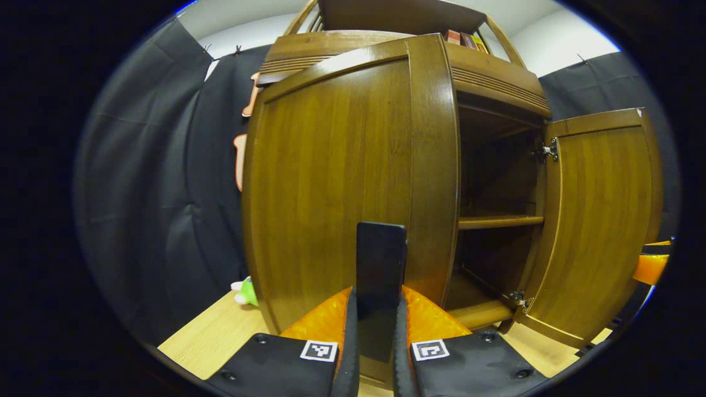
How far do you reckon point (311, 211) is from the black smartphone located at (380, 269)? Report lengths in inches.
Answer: 4.6
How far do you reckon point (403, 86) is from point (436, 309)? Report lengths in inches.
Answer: 7.6
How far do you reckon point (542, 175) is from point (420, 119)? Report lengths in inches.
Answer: 13.5
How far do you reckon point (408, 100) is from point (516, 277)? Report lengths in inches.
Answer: 19.3
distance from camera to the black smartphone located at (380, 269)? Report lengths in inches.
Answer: 4.4
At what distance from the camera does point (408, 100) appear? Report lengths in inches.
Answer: 5.8
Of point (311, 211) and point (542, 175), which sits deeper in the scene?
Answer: point (542, 175)
